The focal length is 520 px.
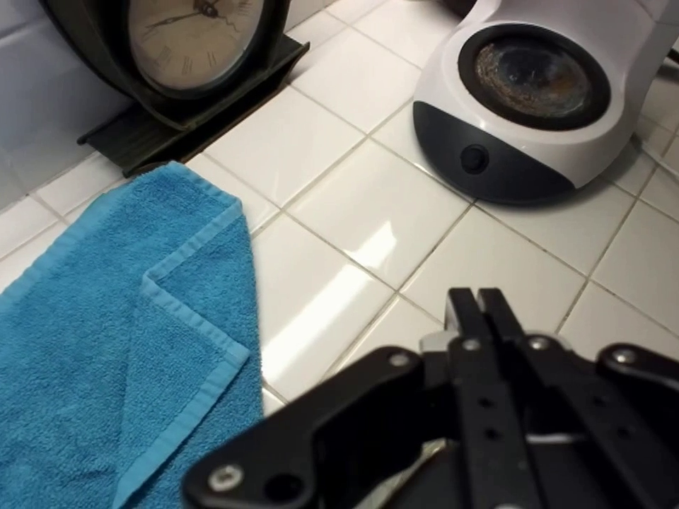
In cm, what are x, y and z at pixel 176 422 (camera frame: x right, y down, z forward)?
(-9.7, 10.1, 32.1)

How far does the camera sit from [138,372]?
1.099 ft

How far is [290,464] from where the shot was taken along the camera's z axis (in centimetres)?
9.0

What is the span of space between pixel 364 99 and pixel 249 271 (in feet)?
0.719

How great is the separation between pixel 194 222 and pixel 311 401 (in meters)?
0.321

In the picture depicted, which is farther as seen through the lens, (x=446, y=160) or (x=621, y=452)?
(x=446, y=160)

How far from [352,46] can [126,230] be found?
29.6cm

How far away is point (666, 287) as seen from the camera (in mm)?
403

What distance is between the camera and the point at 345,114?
48.3cm

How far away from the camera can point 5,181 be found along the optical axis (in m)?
0.391

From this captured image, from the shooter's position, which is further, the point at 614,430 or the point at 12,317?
the point at 12,317

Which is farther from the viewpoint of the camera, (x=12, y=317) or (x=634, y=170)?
(x=634, y=170)

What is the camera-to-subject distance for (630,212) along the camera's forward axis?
444 millimetres

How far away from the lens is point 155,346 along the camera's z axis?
0.342m

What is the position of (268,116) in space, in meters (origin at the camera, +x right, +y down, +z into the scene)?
(-0.063, -0.124, 0.475)

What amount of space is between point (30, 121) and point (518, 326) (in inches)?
14.62

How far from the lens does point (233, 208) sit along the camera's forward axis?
39.1 centimetres
